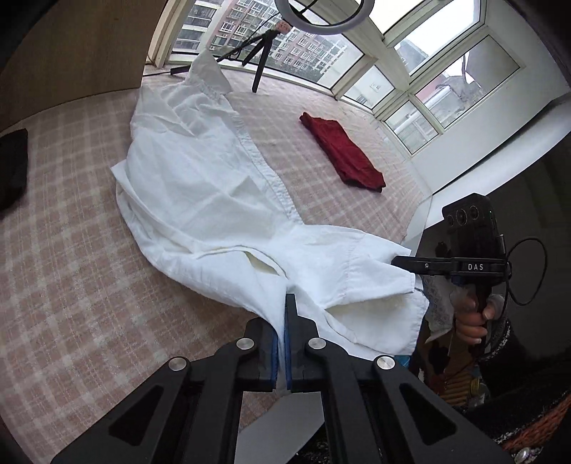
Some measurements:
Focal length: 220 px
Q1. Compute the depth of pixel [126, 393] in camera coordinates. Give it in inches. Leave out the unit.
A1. 5.0

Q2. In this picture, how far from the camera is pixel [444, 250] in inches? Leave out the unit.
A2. 9.6

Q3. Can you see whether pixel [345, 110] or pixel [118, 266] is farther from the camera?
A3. pixel [345, 110]

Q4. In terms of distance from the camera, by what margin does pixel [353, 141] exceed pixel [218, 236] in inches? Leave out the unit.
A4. 18.4

